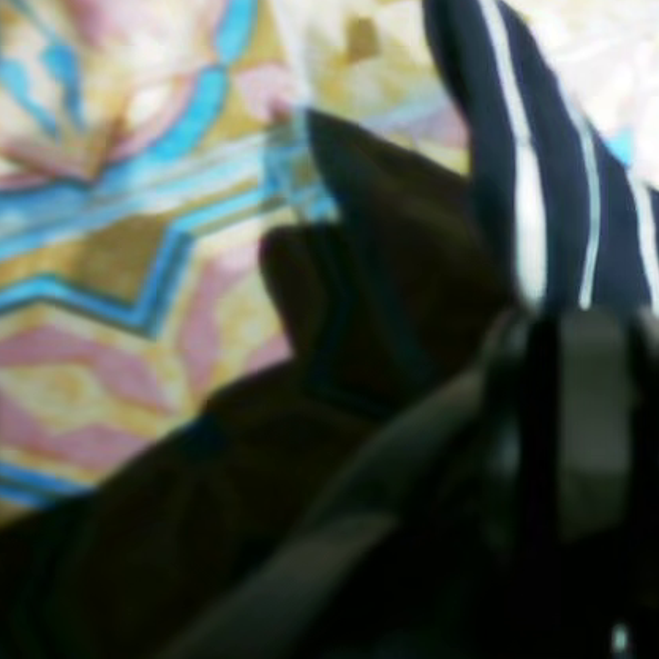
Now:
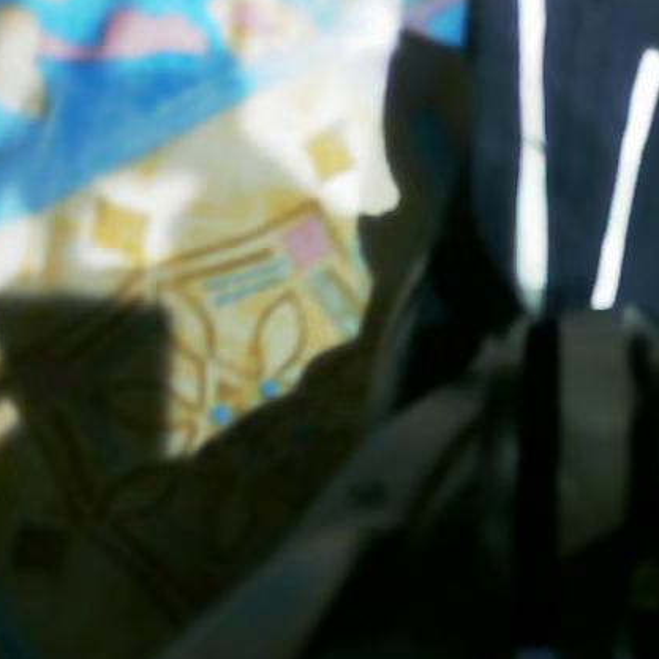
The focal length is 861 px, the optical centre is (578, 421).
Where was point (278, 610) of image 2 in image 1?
on the gripper
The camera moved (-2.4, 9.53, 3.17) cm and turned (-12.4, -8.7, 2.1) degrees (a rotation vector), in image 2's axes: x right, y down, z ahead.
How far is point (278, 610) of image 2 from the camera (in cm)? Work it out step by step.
Same point in image 1: it moves with the camera, so can't triangulate
Depth by eye ≈ 7.2 cm
